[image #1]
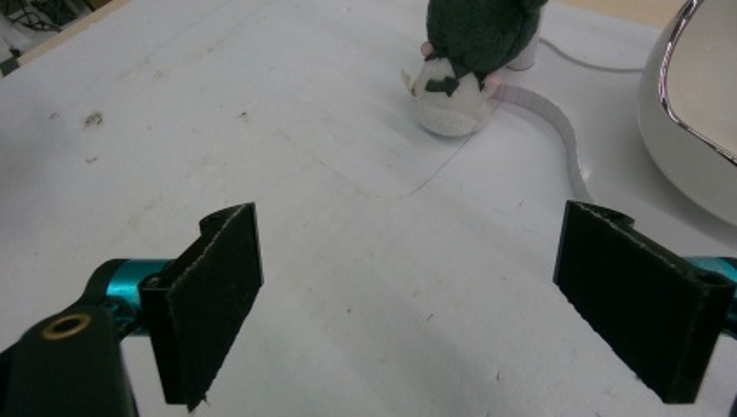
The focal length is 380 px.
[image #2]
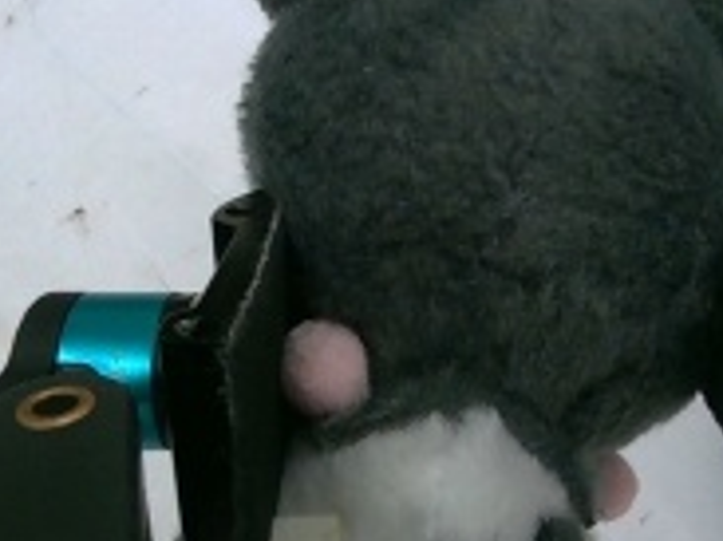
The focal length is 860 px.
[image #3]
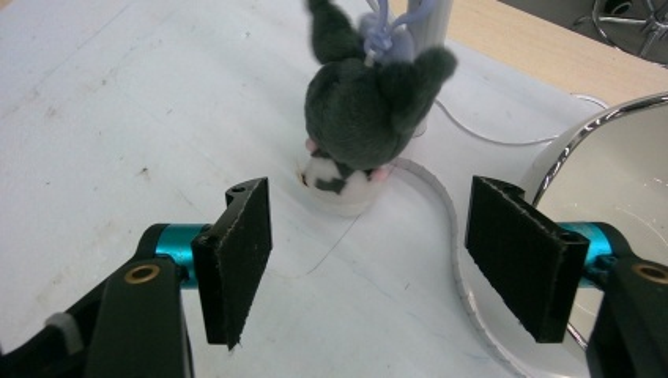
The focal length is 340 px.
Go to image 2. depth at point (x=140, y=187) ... 32.6 cm.
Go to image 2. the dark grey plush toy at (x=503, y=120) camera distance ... 8.4 cm.
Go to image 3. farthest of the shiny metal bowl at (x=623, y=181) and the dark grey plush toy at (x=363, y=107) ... The shiny metal bowl.
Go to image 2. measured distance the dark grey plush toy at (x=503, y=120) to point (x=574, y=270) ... 1.6 cm.
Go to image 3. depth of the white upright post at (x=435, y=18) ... 14.7 cm.
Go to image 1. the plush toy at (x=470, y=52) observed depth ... 20.7 cm.
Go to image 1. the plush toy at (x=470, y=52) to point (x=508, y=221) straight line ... 9.8 cm.
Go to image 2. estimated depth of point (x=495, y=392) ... 8.5 cm.
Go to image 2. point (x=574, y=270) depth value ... 8.4 cm.
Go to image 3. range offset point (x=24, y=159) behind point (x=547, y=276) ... 22.5 cm.
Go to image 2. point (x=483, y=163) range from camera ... 8.3 cm.
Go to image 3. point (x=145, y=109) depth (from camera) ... 30.1 cm.
